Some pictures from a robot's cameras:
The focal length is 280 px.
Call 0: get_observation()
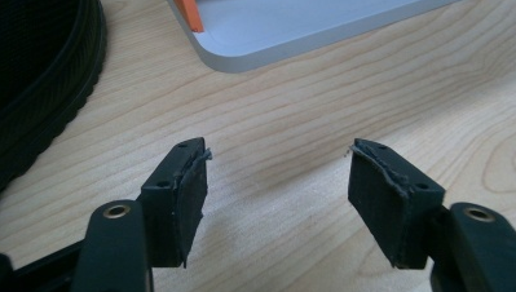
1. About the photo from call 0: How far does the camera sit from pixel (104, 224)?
63 mm.
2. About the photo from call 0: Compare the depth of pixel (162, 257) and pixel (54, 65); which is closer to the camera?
Pixel (162, 257).
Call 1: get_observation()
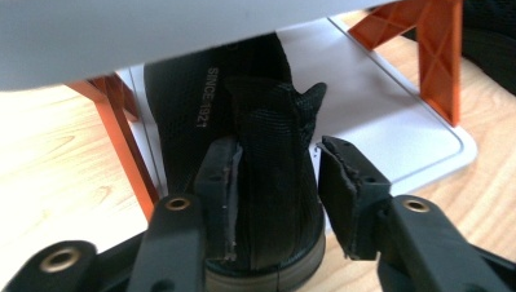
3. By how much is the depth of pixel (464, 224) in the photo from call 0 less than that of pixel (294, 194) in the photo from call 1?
36 mm.
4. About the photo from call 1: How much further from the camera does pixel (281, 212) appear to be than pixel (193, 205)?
32 mm.
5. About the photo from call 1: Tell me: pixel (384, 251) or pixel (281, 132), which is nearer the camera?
Pixel (384, 251).
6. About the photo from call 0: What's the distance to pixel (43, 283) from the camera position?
62 mm.
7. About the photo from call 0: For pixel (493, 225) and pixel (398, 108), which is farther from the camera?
Pixel (398, 108).
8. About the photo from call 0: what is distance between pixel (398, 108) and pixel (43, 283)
239 mm.
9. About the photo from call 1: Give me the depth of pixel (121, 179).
231 mm.
